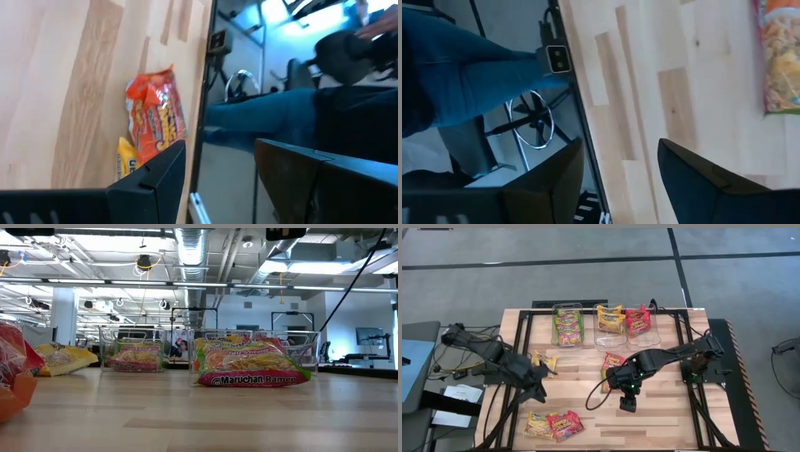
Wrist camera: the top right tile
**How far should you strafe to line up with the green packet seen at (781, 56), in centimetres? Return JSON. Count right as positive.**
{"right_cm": 15.1}

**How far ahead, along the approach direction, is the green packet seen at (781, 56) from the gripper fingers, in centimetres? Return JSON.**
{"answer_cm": 9.1}

